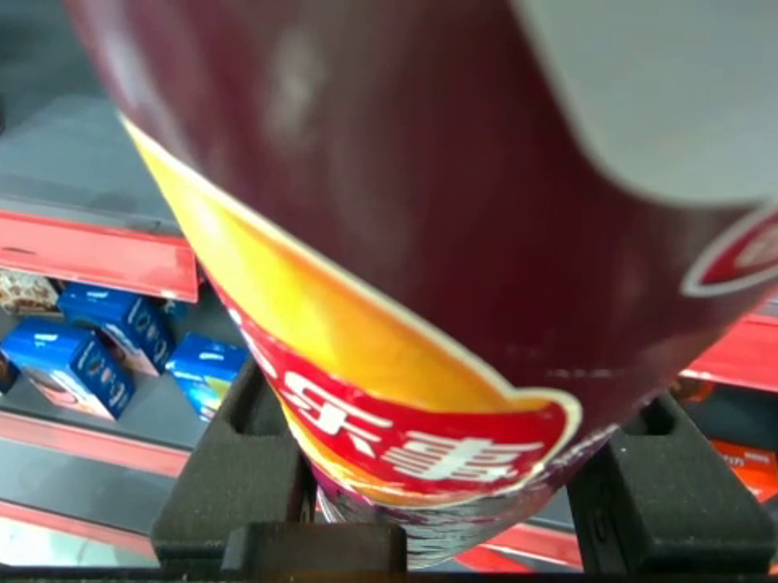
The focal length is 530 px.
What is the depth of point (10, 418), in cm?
70.8
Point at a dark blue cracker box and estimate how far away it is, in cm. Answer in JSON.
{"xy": [59, 353], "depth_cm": 60.4}
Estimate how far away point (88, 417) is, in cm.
69.1
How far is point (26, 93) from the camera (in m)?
0.420
